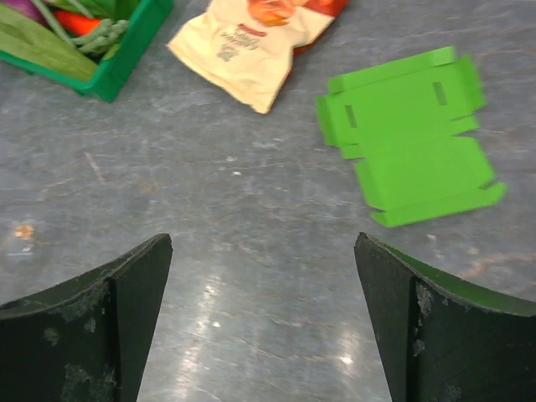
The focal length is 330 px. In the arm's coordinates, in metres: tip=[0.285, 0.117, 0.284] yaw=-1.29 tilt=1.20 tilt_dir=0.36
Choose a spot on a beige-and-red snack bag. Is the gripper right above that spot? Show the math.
Beige-and-red snack bag: at (240, 43)
Spot straight below the gripper: (303, 282)
Error right in the image ~ -0.075 m
Error up in the image ~ 0.340 m
Image right, in the arm's axes = (cos(yaw), sin(yaw)) = (cos(-1.29), sin(-1.29)) = (0.277, -0.961)
Image up, in the arm's axes = (-sin(yaw), cos(yaw)) = (0.961, 0.277)
Move = error right * image right + error up * image up = -0.075 * (0.277, -0.961) + 0.340 * (0.961, 0.277) = (0.306, 0.166) m
New position = tip + move = (0.285, 0.117) + (0.306, 0.166) = (0.591, 0.283) m
Distance to move = sqrt(0.306**2 + 0.166**2) = 0.348 m
Lined up (within 0.02 m)? 0.348 >= 0.02, so no
